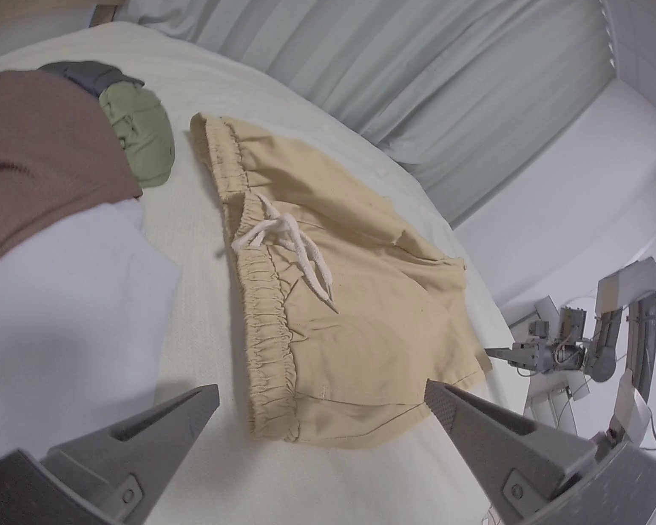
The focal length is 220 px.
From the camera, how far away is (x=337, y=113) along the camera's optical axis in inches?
43.36

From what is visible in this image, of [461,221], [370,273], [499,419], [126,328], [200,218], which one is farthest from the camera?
[461,221]

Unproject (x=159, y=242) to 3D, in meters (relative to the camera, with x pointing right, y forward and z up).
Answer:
(-0.122, 0.134, 0.016)

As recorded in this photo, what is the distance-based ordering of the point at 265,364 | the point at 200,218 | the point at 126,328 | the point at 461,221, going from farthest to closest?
the point at 461,221
the point at 200,218
the point at 265,364
the point at 126,328

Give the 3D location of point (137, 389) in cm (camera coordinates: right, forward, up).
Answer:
(-9.0, 7.3, -5.9)

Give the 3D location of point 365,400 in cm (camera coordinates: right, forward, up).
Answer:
(3.0, 15.3, -10.7)

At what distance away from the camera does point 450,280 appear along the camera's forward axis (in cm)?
35.8

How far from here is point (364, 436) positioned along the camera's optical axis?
13.9cm

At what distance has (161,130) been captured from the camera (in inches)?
6.35

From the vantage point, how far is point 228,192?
0.182 meters

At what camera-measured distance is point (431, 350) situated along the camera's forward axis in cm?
25.3

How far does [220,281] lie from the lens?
0.494 ft

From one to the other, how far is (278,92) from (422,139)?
0.999m

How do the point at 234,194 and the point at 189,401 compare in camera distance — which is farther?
the point at 234,194

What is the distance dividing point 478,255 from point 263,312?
7.407 ft

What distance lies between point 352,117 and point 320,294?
1287 millimetres

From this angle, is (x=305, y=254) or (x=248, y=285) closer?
(x=248, y=285)

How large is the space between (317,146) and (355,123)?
0.896 metres

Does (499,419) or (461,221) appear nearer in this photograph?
(499,419)

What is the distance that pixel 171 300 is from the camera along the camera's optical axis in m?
0.116

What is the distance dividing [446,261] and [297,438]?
0.356 m

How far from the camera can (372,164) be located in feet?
2.489

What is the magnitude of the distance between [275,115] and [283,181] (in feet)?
1.226
